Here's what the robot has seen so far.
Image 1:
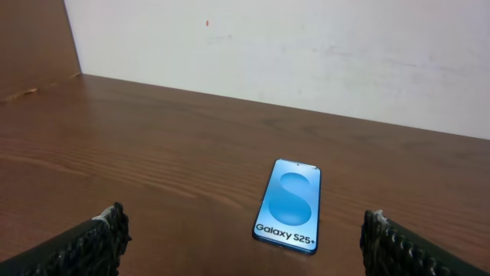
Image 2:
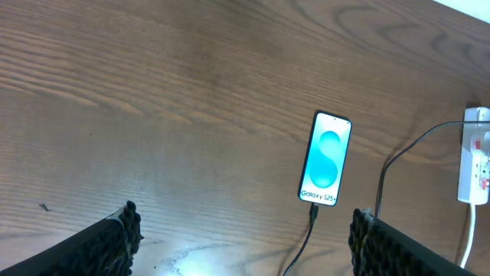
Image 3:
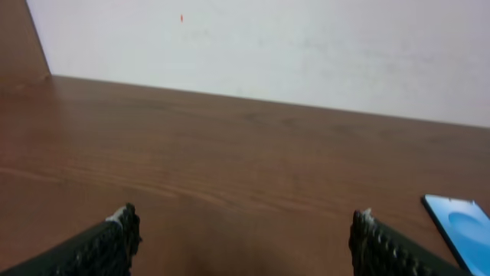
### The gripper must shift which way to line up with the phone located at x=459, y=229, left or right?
Right

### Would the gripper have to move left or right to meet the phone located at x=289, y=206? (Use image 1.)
Right

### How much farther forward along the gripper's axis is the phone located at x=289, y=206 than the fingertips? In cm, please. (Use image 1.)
17.9 cm

